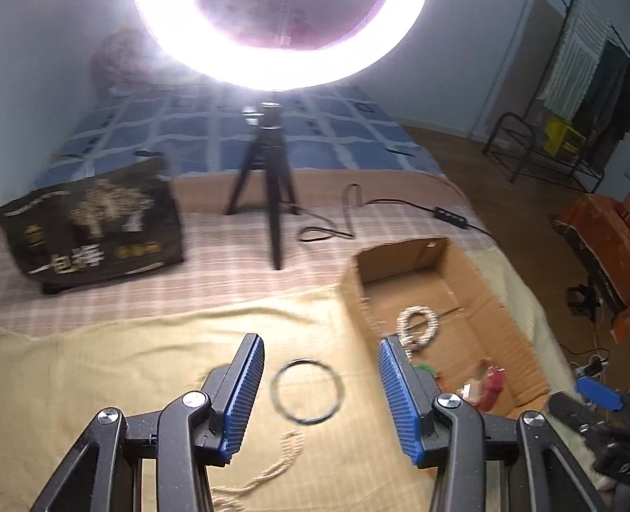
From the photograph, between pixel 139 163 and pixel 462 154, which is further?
pixel 462 154

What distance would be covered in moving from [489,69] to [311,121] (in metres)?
1.622

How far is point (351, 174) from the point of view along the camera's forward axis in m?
0.559

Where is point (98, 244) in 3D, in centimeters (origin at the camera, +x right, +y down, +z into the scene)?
(-25.0, -1.6, 28.2)

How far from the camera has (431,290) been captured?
1.271 feet

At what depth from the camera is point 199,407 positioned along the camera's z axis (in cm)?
7.0

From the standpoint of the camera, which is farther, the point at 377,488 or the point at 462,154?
the point at 462,154

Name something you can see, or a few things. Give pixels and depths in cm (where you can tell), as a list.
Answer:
- bead strand (265, 475)
- bed (90, 373): 23.7 cm
- bangle (307, 391)

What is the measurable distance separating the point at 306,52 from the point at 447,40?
1.701m

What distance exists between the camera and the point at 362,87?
1.498m

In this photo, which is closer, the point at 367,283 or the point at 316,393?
the point at 316,393

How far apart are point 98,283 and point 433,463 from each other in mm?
400

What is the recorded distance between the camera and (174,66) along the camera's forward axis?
0.759 meters

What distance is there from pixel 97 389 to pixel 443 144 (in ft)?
6.359

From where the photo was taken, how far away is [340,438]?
25.1 centimetres

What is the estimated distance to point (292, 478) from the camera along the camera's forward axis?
0.218 m

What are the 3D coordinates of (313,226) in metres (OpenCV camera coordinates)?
(-0.002, -0.044, 0.443)

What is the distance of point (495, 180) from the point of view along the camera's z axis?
4.904ft
